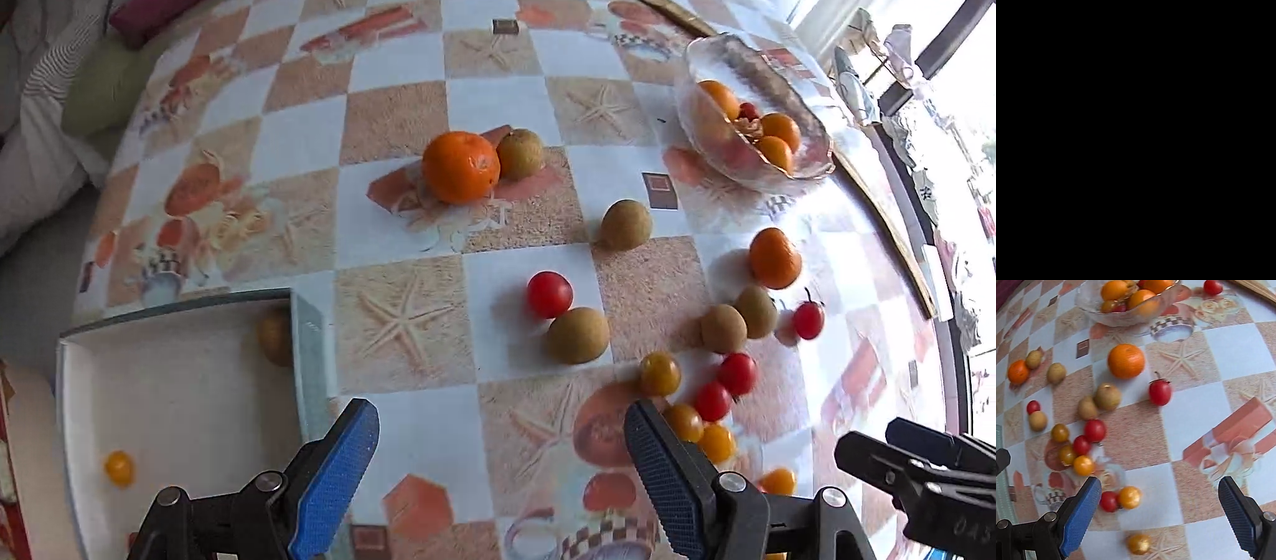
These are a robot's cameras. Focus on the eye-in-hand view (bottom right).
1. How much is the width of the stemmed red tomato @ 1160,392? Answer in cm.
2.1 cm
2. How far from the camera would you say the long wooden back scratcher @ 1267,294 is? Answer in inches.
5.9 in
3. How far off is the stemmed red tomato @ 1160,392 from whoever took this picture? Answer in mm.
157 mm
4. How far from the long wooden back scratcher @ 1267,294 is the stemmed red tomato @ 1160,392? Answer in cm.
19.1 cm
